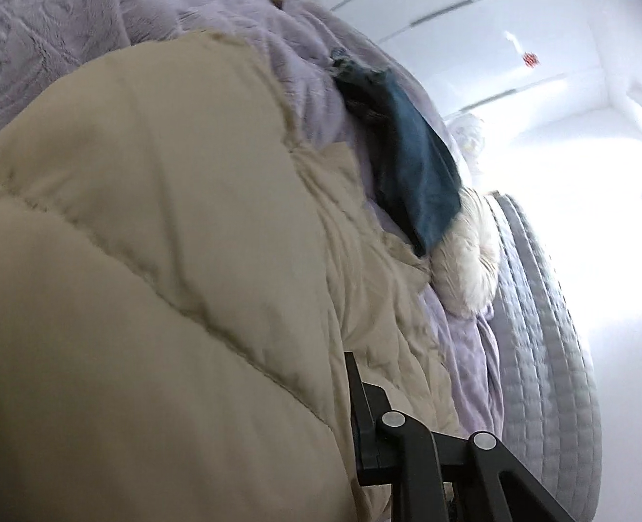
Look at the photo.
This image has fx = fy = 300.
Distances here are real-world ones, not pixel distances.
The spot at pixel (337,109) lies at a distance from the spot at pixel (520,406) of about one hundred four centimetres.
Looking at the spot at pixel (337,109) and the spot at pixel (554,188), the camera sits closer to the spot at pixel (337,109).
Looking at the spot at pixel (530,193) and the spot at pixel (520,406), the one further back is the spot at pixel (530,193).
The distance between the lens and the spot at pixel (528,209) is one hundred thirty-eight centimetres.
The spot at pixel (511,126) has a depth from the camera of one hundred seventy-eight centimetres.
